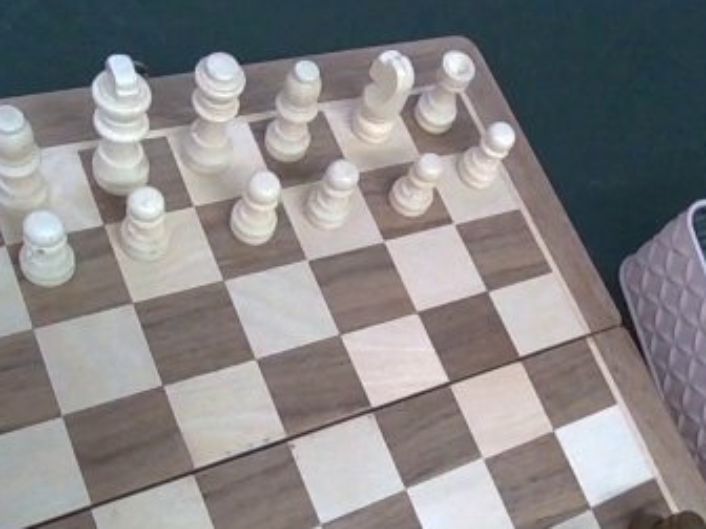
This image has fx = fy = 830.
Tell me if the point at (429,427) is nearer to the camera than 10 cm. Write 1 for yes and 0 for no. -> 0
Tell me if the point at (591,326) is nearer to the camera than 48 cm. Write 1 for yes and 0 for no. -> 1
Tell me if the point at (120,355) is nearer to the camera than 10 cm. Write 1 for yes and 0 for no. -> 0
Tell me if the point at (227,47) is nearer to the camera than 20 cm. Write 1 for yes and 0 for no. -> 0
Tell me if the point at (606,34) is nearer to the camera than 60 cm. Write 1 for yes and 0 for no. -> 1
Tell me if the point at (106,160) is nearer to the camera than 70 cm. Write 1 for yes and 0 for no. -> 1
